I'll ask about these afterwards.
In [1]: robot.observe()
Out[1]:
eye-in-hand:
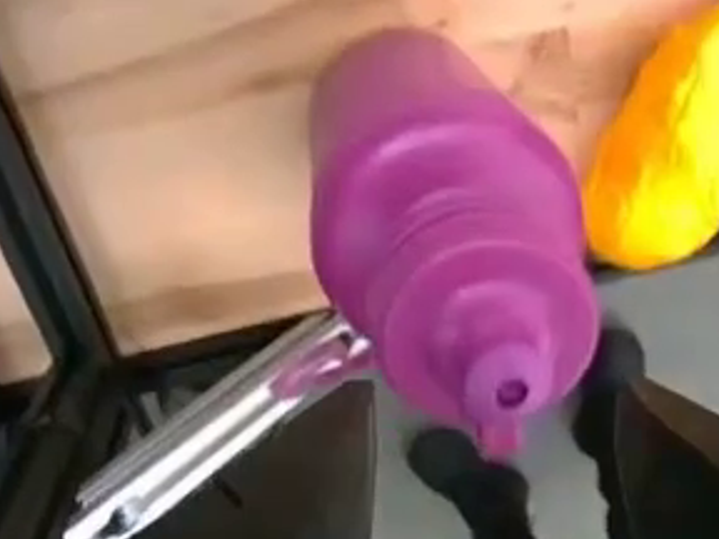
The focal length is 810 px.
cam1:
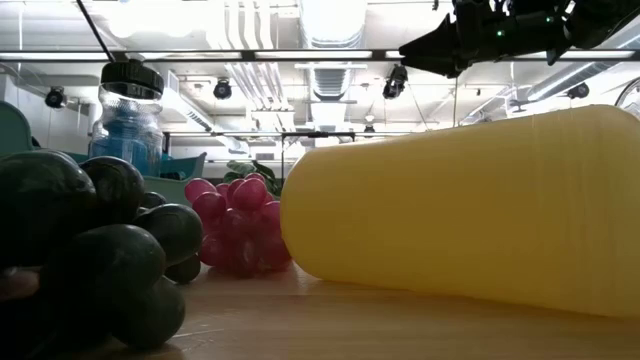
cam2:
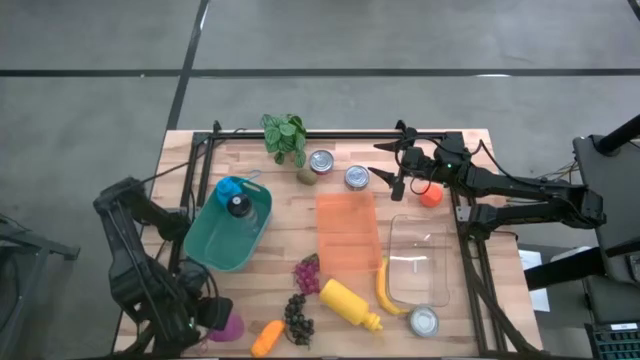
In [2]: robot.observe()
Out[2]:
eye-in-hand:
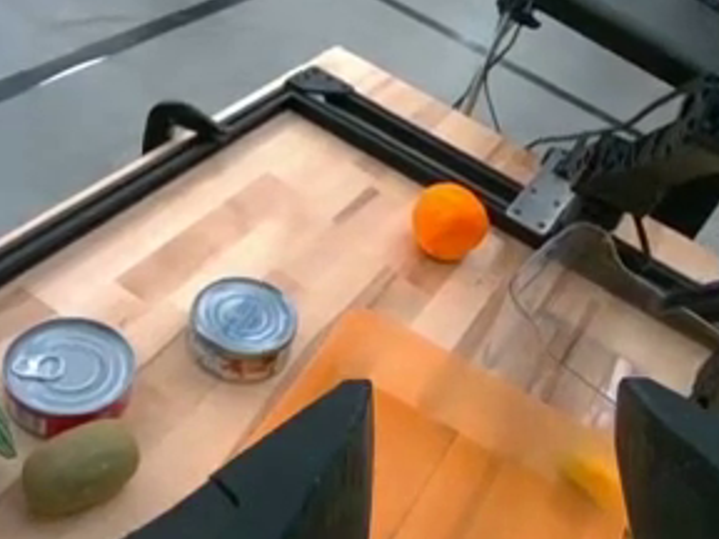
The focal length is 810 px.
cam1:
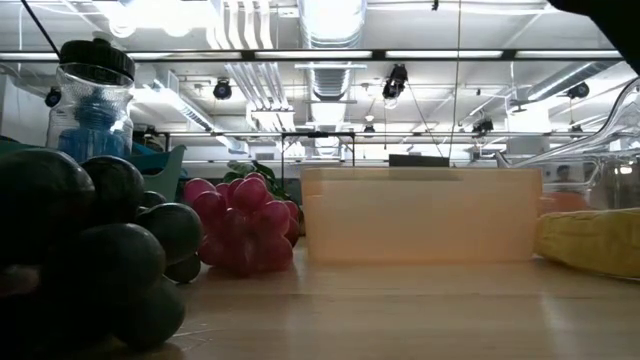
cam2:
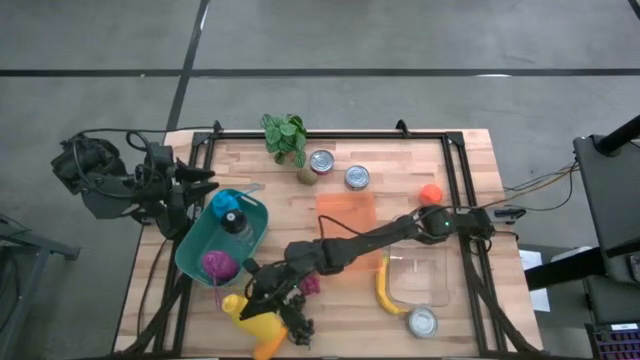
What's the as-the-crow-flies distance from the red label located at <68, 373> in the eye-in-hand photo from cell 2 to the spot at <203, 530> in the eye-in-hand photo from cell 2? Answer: 54.7 cm or so.
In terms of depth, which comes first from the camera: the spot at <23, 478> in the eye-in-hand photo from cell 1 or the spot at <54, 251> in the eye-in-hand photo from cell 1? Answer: The nearer one is the spot at <23, 478> in the eye-in-hand photo from cell 1.
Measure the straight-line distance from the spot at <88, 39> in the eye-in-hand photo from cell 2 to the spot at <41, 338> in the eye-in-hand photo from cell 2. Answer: Close to 206.3 cm.
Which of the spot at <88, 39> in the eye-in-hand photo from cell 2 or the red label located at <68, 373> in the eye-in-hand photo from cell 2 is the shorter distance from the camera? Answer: The red label located at <68, 373> in the eye-in-hand photo from cell 2 is in front.
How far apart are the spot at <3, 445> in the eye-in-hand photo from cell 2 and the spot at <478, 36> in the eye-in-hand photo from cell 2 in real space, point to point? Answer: About 297.5 cm apart.
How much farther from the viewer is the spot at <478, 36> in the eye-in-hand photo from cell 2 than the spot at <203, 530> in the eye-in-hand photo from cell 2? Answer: Roughly 313.9 cm farther from the camera.
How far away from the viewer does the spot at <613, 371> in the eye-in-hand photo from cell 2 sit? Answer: It's 76.7 cm away.
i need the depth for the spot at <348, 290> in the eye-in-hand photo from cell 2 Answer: Maybe 75.0 cm.
